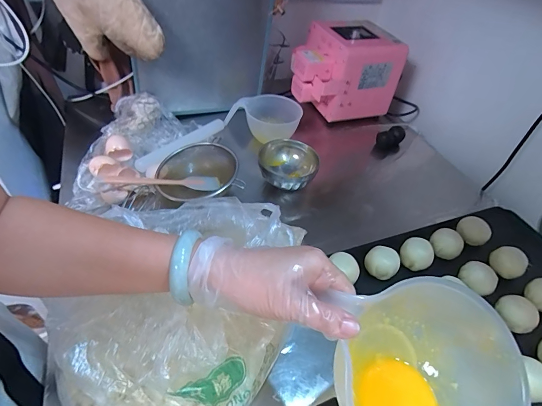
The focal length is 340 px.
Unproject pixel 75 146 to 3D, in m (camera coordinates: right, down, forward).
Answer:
(-0.478, -0.139, 0.830)

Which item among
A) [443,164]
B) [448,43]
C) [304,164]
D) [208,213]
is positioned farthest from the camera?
[448,43]

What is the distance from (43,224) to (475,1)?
2.953ft

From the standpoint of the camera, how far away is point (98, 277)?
0.908ft

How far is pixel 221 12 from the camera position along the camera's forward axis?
68.1 cm

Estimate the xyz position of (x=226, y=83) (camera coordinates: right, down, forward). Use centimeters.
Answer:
(-10.5, -28.5, 80.2)

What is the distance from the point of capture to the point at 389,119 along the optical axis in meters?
0.870

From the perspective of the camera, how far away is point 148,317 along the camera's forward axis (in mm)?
323

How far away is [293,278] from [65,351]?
8.84 inches

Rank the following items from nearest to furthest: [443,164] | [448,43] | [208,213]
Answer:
[208,213], [443,164], [448,43]

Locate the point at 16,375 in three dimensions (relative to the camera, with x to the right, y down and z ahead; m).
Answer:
(-0.294, 0.199, 0.400)

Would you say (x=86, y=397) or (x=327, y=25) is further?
(x=327, y=25)

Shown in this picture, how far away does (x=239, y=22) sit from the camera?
708 mm

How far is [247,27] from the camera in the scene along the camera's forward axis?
721 millimetres

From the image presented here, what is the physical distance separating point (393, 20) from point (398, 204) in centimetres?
58.9

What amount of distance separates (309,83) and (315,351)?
0.566 meters

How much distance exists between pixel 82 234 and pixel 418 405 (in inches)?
13.12

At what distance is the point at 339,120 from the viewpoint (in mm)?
816

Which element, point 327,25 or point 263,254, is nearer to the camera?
point 263,254

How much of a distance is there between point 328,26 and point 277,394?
75.1 centimetres

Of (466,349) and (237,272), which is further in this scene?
(466,349)

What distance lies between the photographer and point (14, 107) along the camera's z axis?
0.772 m

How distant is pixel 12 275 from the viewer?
0.281m
